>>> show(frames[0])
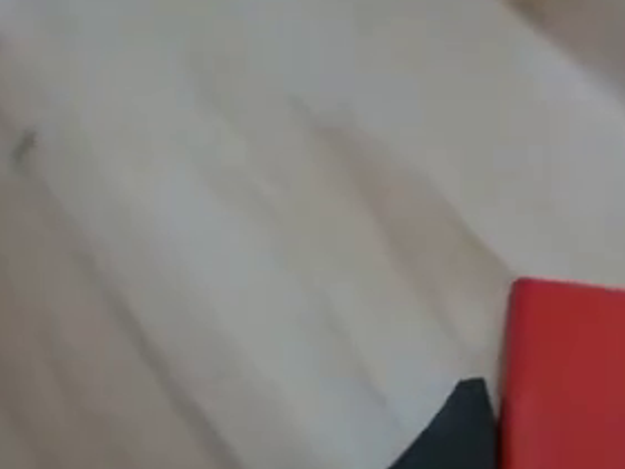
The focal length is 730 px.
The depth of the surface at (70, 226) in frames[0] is 11.7 centimetres.
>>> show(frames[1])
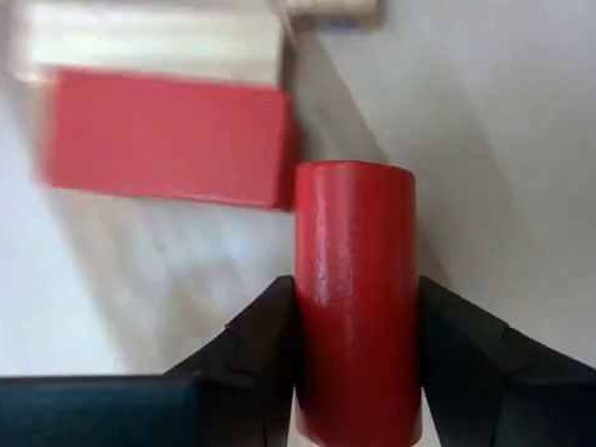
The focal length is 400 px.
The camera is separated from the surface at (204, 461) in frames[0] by 9.7 centimetres.
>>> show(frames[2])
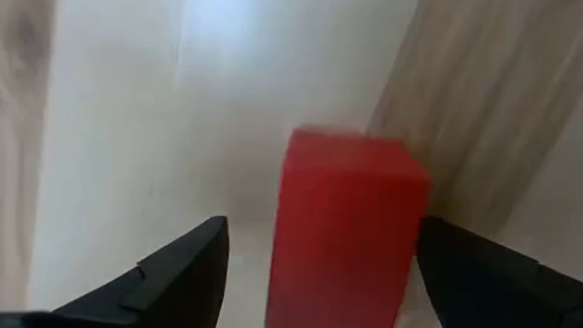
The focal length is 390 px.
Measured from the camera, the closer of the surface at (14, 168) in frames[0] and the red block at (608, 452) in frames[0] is the red block at (608, 452) in frames[0].
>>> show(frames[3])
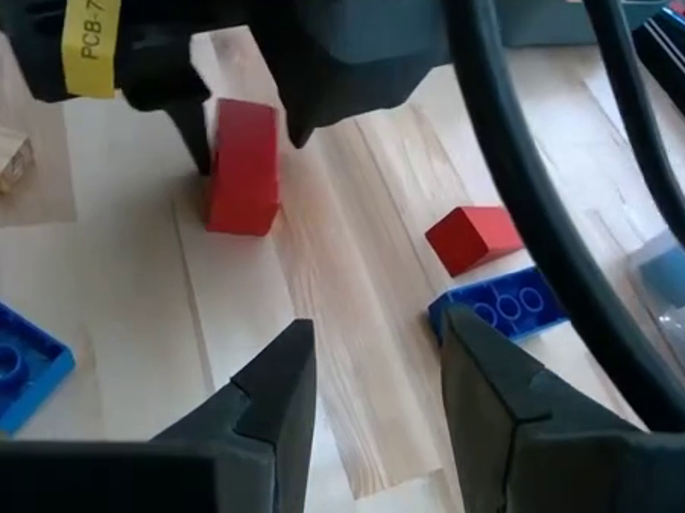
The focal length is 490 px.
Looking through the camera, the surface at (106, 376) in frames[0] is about 10.4 centimetres away.
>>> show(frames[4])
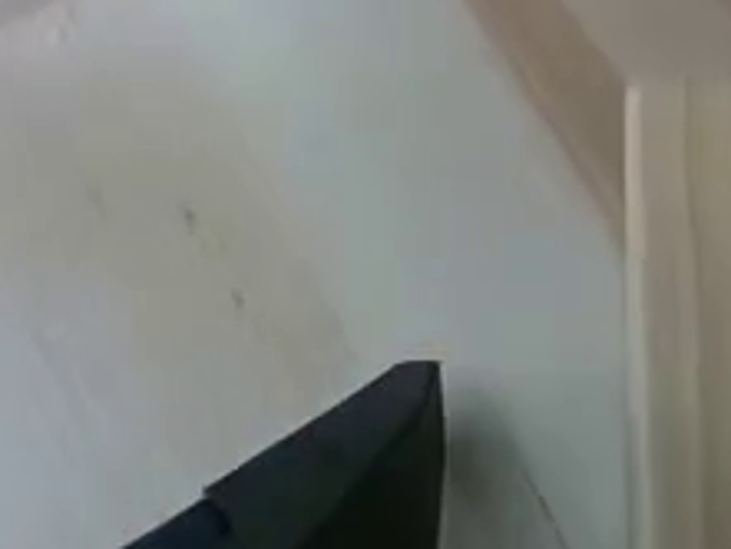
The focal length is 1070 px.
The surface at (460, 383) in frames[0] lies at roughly 9.5 centimetres from the camera.
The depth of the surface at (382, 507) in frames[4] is 8.4 centimetres.
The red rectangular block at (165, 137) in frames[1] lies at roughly 10.0 centimetres from the camera.
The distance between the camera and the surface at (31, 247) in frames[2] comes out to 12.6 centimetres.
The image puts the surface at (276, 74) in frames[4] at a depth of 13.7 centimetres.
